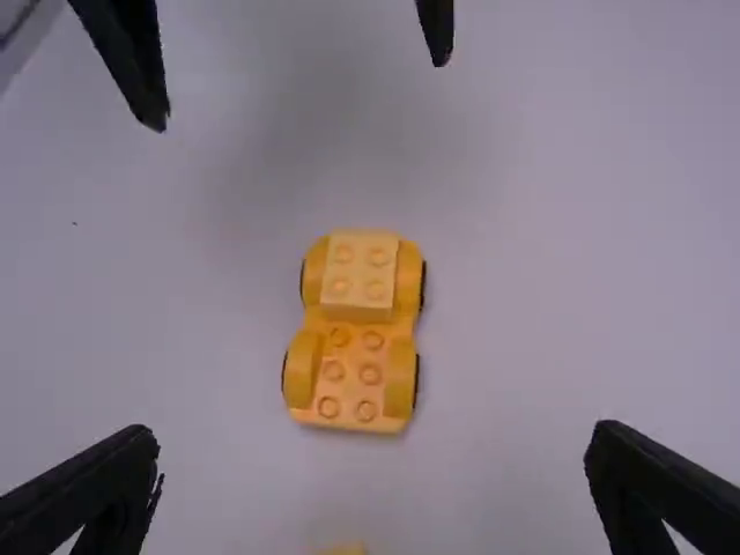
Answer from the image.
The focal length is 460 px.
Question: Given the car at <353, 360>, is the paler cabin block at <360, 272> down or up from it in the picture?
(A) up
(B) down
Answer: A

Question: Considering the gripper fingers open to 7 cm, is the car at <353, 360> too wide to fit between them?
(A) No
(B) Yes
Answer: A

